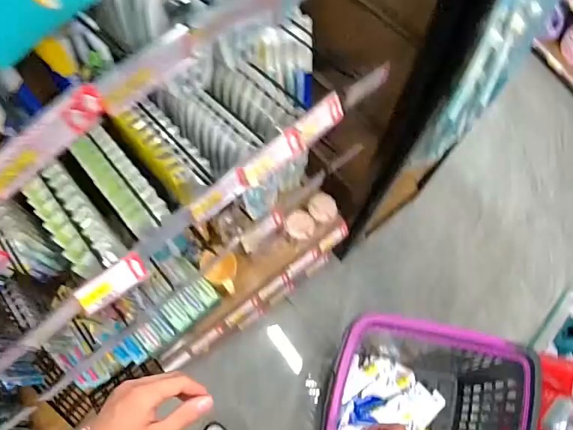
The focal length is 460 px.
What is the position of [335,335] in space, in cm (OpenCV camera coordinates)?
(17.2, 40.0, 152.2)

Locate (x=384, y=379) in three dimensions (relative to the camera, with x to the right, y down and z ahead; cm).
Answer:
(34.3, 52.2, 144.1)

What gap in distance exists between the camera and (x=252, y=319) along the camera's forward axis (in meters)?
1.44

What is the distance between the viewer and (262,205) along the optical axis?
830 millimetres

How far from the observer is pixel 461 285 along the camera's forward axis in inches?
66.08

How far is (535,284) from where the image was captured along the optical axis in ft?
5.70

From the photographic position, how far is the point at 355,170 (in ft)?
3.65

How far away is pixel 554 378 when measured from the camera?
1290mm

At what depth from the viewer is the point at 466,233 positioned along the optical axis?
1766 mm

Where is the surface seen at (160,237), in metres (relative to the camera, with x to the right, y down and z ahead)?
(-0.171, 0.029, 0.615)

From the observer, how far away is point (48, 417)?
1011 millimetres

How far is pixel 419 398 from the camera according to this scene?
1.45 metres
